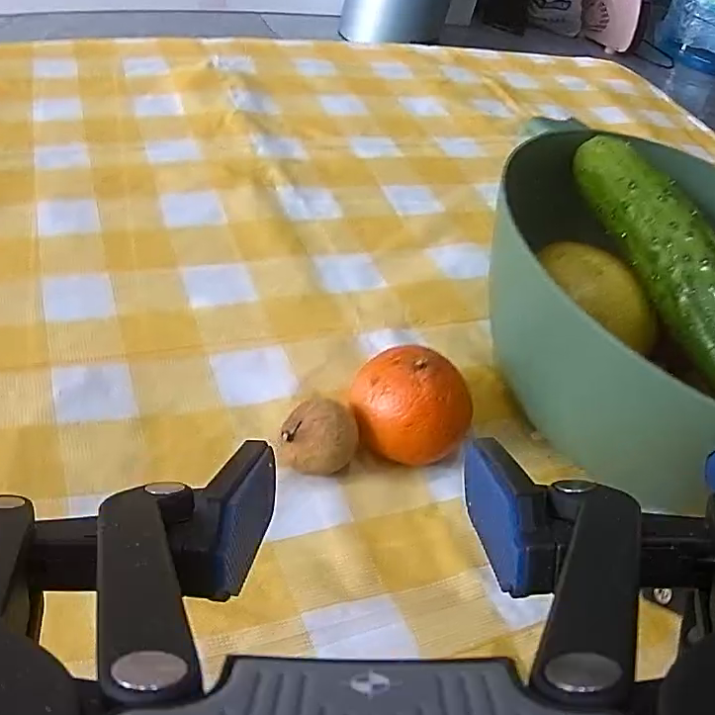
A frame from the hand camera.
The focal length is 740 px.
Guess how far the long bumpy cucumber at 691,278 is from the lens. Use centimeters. The depth of the long bumpy cucumber at 691,278 is 26.0cm.
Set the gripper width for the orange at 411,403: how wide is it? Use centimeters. The span of the orange at 411,403 from edge to edge is 4.0cm.
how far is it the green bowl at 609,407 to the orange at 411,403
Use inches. Straight-line distance, the green bowl at 609,407 to the orange at 411,403: 2.6in.
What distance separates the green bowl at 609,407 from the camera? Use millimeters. The distance from the camera to the green bowl at 609,407 is 232mm.
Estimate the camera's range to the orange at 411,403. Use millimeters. Measured from the camera, the orange at 411,403 is 250mm away.
